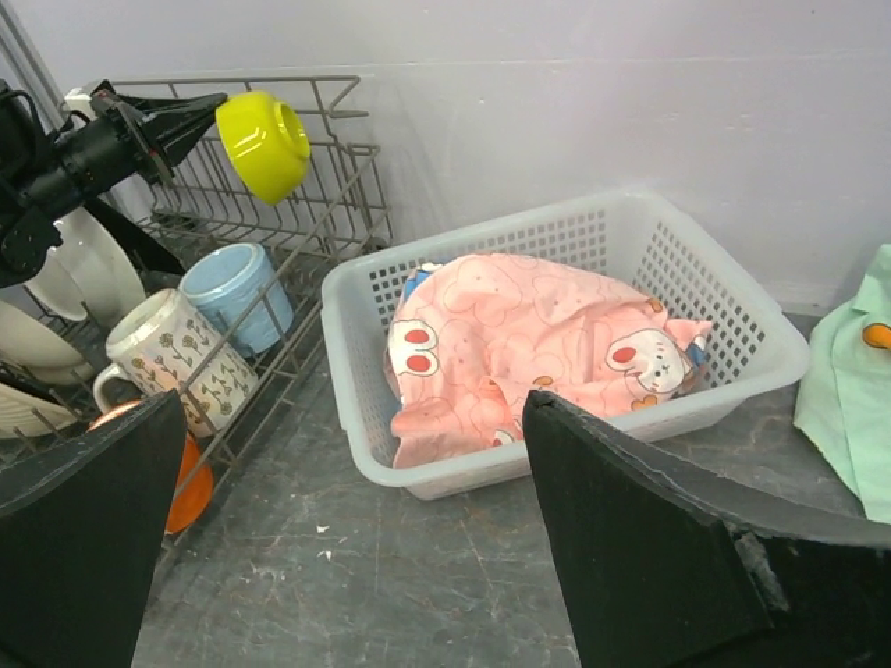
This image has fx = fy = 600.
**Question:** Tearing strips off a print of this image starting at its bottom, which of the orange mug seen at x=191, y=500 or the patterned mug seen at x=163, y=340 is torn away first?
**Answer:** The orange mug

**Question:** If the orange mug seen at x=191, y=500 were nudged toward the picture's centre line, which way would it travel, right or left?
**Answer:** Right

